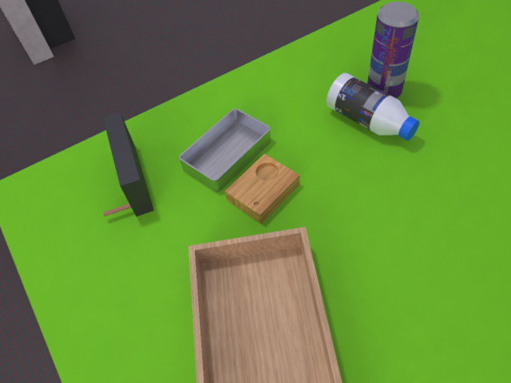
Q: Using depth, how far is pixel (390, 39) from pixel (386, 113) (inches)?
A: Approx. 4 in
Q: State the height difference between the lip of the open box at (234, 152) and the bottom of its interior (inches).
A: Approx. 1 in
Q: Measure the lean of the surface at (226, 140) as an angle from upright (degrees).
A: Approx. 90 degrees
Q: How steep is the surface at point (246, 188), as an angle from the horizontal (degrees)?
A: Approx. 0 degrees
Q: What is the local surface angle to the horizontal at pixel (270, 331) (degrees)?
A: Approx. 0 degrees
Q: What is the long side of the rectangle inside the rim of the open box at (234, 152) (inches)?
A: Approx. 4 in
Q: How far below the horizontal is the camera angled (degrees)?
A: Approx. 54 degrees
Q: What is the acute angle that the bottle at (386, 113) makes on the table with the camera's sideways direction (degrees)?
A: Approx. 43 degrees
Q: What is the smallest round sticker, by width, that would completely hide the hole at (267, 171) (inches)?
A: Approx. 1 in
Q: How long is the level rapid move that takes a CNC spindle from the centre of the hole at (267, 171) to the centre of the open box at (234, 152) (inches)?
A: Approx. 3 in
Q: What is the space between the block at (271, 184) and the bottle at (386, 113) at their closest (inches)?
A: Approx. 5 in
